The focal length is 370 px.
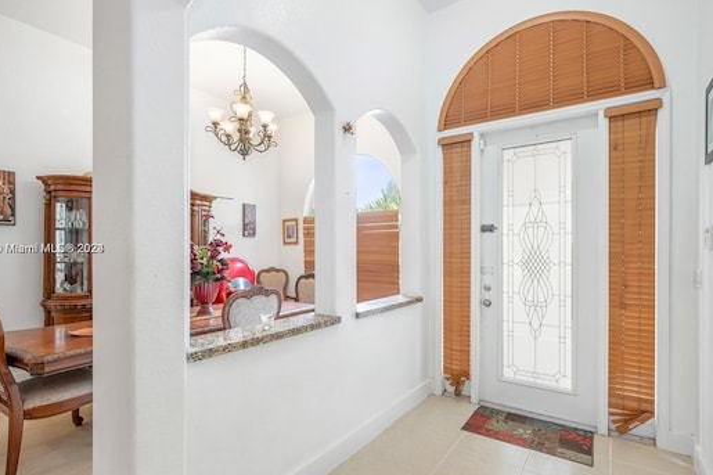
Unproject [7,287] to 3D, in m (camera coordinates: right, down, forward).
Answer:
(-3.15, 0.46, 3.46)

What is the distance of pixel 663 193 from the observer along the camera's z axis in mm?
2323

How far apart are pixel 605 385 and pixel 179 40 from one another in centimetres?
312

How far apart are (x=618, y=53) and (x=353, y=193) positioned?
2051 mm

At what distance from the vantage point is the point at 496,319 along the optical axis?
2.95 m

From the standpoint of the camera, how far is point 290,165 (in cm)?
581

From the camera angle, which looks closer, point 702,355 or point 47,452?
point 702,355

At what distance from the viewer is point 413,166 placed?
10.5 ft

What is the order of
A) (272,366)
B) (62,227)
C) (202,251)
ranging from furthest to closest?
(62,227) → (202,251) → (272,366)

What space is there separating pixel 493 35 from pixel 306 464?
333cm

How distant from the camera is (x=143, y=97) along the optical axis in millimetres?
1333

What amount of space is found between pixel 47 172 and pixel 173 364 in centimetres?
343

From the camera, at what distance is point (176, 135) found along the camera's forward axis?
1.43 m

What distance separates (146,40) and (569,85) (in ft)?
8.75

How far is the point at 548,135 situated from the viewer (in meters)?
2.78

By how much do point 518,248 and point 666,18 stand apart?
1.74 metres

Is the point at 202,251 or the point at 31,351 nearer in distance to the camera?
the point at 31,351

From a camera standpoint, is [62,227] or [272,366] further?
[62,227]

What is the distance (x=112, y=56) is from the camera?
1.36m

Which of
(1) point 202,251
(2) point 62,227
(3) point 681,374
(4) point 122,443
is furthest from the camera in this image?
(2) point 62,227

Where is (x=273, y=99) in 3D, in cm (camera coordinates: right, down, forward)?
(-112, -189, 519)

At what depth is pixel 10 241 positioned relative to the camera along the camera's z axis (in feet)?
11.4

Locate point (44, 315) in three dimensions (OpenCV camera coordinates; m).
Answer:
(-2.95, 0.74, 3.62)
